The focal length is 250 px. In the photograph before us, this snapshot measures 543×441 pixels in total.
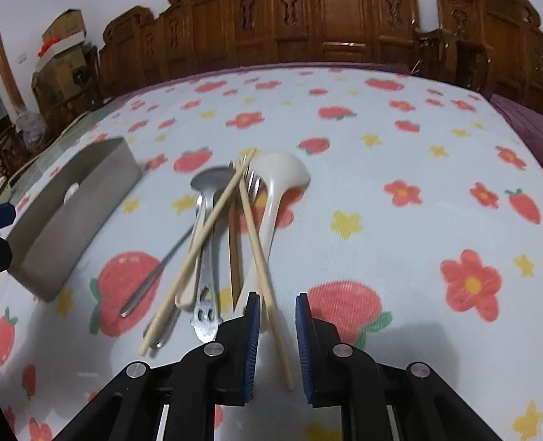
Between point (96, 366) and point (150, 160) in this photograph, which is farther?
point (150, 160)

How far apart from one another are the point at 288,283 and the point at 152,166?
24.4 cm

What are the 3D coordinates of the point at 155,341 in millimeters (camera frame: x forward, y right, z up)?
(140, -77, -78)

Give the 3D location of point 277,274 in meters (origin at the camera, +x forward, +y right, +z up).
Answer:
(0.165, 0.004, -0.035)

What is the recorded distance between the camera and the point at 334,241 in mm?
176

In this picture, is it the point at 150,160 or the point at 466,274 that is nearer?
the point at 466,274

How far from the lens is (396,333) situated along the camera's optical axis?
0.404 ft

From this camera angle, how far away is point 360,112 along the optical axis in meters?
0.317

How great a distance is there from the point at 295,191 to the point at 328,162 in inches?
2.05

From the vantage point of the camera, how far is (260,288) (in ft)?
0.513

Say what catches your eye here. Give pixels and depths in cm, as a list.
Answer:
- pale wooden chopstick [262,266]: 16.5 cm

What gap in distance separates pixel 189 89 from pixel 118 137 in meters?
0.368

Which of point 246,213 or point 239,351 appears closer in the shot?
point 239,351

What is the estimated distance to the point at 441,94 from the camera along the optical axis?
367 mm

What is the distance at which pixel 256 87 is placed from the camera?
45.5 cm

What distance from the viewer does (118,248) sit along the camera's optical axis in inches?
8.15

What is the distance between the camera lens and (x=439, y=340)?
11.3cm

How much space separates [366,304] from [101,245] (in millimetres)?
245
